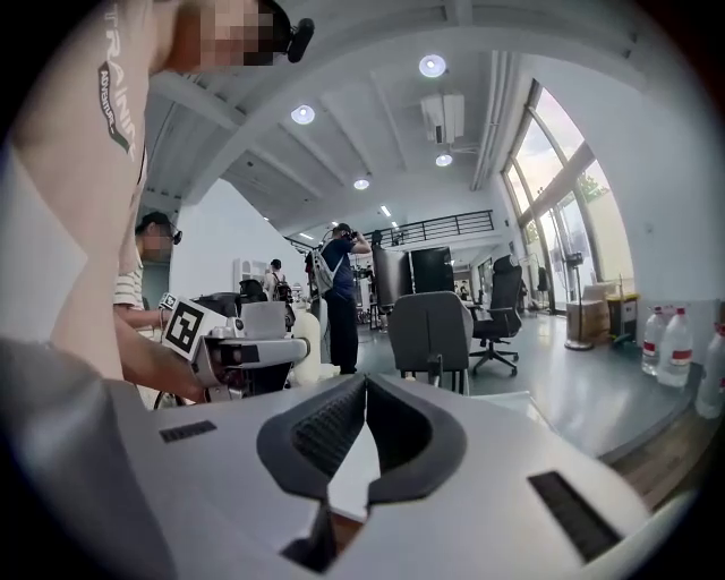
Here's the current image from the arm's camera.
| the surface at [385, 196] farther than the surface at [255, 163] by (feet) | 6.5 |
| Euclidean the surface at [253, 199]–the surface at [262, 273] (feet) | 16.3 |
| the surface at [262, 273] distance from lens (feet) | 11.3 |
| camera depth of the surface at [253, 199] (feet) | 19.6 |
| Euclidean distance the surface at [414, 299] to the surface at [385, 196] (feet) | 22.1 |
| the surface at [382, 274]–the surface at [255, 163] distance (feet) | 21.2 |
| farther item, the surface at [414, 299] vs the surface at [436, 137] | surface at [436, 137] |
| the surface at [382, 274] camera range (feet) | 4.1 |
